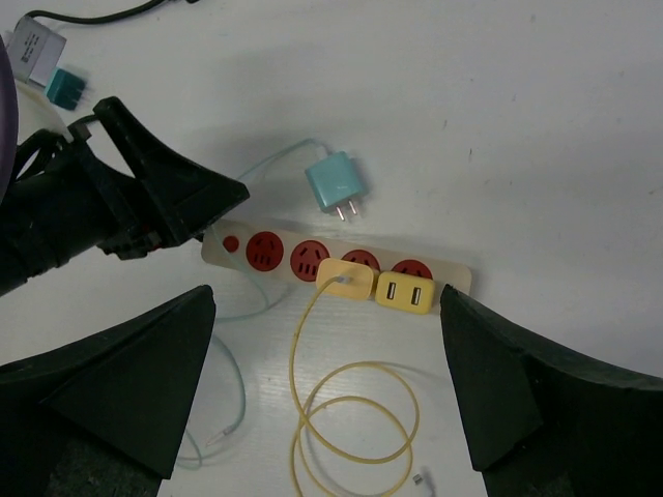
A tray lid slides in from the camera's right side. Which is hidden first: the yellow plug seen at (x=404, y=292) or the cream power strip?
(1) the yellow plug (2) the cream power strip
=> (1)
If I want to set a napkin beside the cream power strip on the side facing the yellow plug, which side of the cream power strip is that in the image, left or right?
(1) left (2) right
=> (2)
